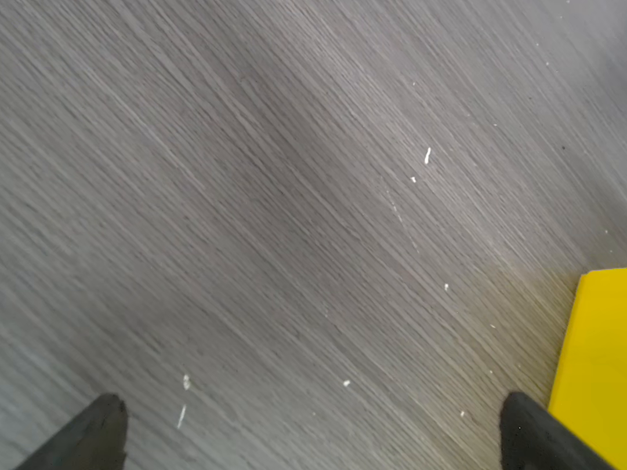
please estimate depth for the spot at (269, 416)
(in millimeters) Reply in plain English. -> The camera is separated from the spot at (269, 416) by 156 millimeters.
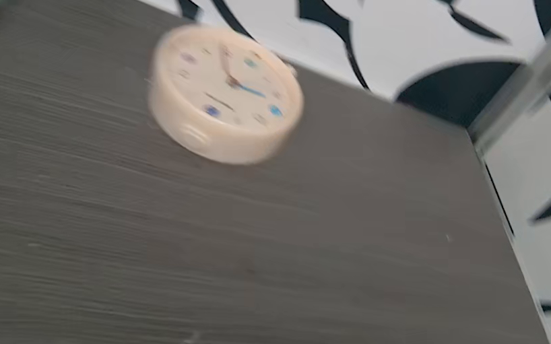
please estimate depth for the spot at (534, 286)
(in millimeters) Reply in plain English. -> The camera is separated from the spot at (534, 286) by 498 millimeters.
